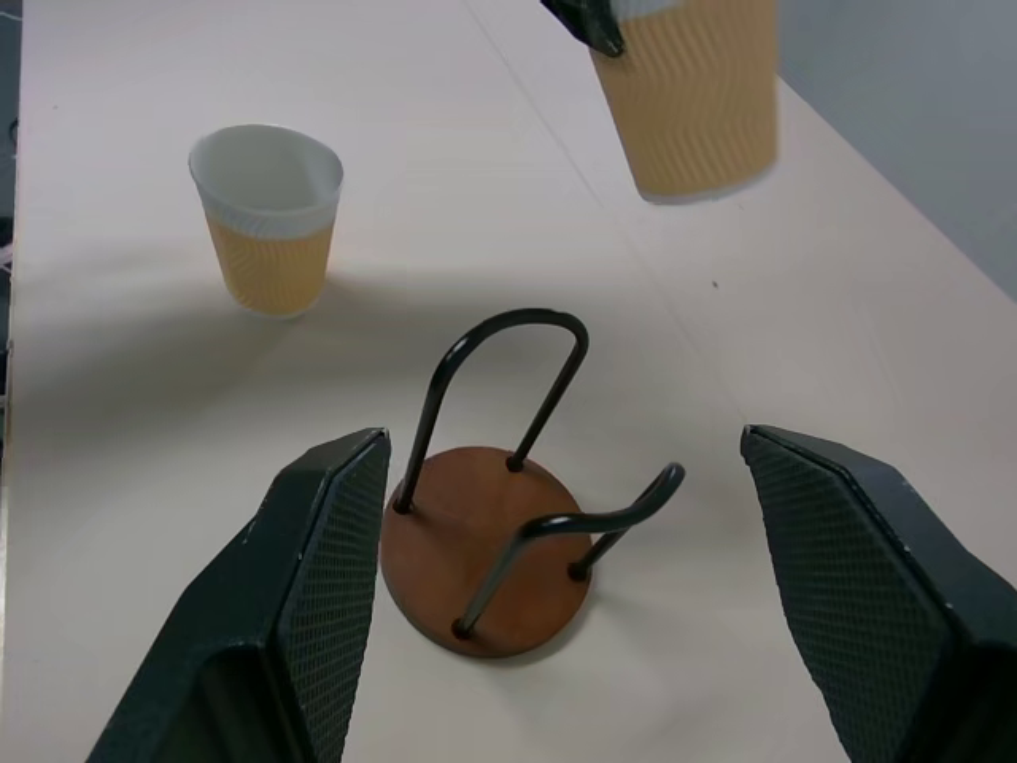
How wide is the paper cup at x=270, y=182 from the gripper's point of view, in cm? Roughly 5.9 centimeters.
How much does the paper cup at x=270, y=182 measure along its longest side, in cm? It's about 9.6 centimeters long.
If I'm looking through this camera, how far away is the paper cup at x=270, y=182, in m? Close to 0.340 meters.
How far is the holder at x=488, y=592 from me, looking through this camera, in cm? It's about 22.8 centimeters away.
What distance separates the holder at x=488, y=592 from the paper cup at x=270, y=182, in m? Just about 0.248 meters.
